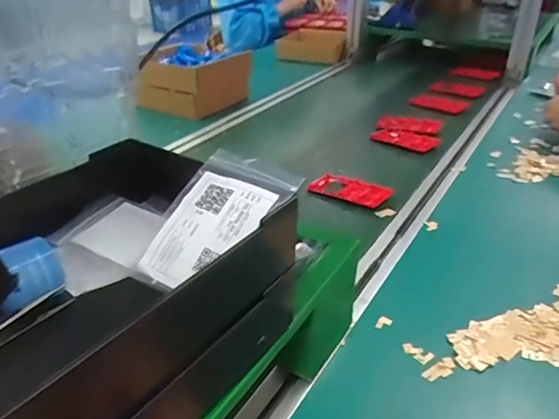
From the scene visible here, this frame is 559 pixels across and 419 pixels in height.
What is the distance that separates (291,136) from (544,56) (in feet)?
2.441

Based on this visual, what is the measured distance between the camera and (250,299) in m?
0.339

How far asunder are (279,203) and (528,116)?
93.6 centimetres

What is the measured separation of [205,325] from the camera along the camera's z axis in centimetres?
34.9

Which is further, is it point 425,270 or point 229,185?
point 425,270

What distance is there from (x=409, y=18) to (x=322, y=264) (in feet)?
4.148

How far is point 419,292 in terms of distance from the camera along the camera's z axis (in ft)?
2.975

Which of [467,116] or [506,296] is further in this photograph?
[467,116]

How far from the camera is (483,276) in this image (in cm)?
86.9

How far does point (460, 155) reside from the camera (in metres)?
0.850

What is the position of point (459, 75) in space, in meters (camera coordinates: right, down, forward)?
(0.456, -0.338, 1.256)

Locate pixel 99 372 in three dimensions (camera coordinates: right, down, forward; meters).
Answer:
(-0.123, 0.111, 0.340)

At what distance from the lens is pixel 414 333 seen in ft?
3.065

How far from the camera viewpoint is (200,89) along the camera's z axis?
3.325 ft

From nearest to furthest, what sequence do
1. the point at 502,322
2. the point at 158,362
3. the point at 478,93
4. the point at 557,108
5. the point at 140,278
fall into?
the point at 140,278, the point at 158,362, the point at 502,322, the point at 557,108, the point at 478,93

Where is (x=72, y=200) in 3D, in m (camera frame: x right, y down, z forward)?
(-0.164, -0.007, 0.393)

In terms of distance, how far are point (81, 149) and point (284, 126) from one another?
101.7cm

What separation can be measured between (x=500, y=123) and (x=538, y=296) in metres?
0.355

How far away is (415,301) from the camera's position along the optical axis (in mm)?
914

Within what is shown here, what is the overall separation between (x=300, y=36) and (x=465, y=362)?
1.227m

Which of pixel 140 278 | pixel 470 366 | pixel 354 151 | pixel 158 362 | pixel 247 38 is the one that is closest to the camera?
pixel 140 278

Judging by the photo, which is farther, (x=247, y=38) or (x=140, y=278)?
(x=247, y=38)

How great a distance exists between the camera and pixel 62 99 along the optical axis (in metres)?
0.335
